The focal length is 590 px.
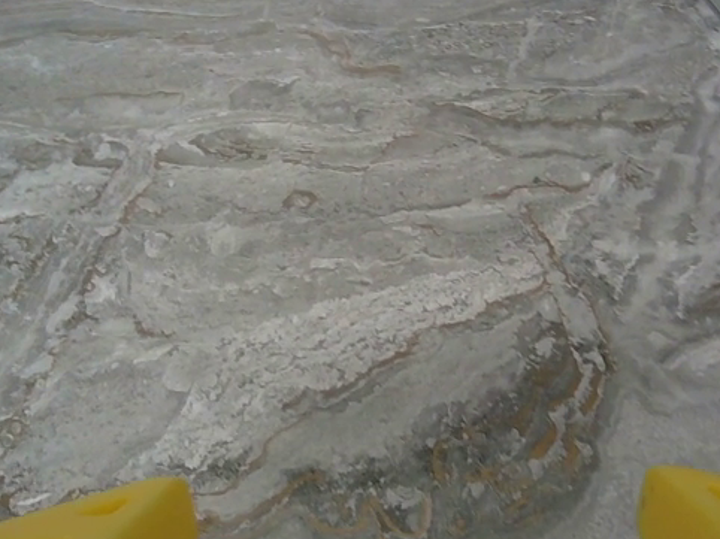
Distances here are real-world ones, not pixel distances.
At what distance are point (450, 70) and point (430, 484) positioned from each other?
0.665ft

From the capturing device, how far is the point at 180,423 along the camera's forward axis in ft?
0.67

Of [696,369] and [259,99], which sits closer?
[696,369]

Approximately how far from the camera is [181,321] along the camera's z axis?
0.23m

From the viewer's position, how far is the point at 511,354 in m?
0.20

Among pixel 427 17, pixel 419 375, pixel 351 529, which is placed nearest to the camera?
pixel 351 529

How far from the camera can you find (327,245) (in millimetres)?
240

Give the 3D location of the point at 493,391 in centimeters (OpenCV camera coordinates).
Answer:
(4.6, 4.2, 19.5)

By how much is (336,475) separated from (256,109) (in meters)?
0.18

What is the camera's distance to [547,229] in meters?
0.23

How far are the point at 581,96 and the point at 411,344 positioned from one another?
0.506 ft

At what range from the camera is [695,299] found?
0.673 feet

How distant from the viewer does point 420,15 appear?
32.1cm

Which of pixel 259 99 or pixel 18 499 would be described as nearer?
pixel 18 499

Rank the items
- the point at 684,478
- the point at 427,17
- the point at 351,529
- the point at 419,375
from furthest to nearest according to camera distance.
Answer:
the point at 427,17 → the point at 419,375 → the point at 351,529 → the point at 684,478

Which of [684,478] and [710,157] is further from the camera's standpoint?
[710,157]

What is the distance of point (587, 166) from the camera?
247mm

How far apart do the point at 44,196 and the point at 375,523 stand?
0.678 feet

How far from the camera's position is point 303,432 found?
19.6cm

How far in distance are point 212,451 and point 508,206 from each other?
14.7 cm

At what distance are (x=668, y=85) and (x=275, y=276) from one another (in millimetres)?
207

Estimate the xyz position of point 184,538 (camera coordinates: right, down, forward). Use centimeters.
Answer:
(-2.8, 4.3, 9.4)

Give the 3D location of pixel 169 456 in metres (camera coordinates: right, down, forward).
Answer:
(-0.063, 0.062, 0.197)
